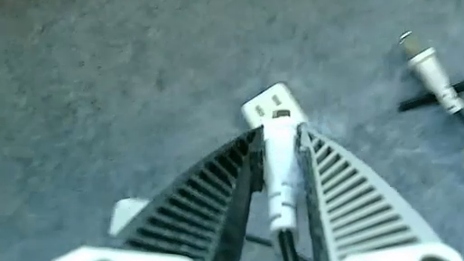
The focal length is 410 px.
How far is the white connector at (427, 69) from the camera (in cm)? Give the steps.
Physical size ≈ 5.7 cm
Opposite edges: (407, 32), (452, 113)
Size in pixels = √((452 − 407)² + (113 − 32)²) = 93 px
Depth = focal length × physical size / size in pixels = 410 × 5.7 / 93 = 25.1 cm
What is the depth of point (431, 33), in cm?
25.9
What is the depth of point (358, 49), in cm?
26.4
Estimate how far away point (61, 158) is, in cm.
27.5
